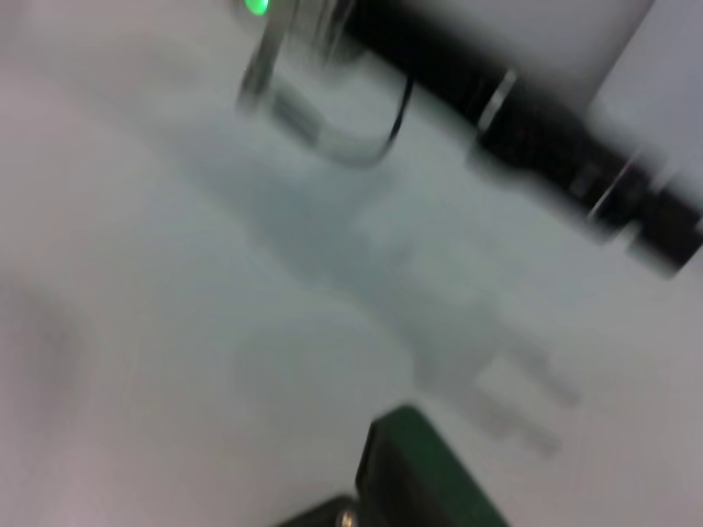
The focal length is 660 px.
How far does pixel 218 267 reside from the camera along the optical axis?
1.165ft

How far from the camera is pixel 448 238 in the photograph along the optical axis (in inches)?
18.06

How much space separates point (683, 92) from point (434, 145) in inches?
9.36

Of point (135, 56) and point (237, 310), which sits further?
point (135, 56)

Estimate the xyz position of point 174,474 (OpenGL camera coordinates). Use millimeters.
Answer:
(-74, -83, -267)

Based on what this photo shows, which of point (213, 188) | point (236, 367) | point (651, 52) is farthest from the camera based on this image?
point (651, 52)

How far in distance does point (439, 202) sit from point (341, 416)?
218 millimetres

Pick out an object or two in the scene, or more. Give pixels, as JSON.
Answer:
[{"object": "green case", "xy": [423, 467]}]

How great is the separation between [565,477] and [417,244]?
16.9 cm

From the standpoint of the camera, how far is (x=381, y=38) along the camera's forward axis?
0.888ft

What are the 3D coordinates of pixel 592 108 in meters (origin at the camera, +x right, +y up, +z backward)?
(0.247, 0.167, -0.709)

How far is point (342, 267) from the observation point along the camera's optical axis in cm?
39.4

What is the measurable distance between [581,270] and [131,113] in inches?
13.01

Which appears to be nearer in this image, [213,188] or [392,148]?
[213,188]

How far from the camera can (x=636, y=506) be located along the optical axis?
0.350 meters

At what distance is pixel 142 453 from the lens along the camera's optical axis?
0.268m

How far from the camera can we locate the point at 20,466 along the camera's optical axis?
0.809 ft

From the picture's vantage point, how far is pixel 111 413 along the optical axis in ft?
0.902
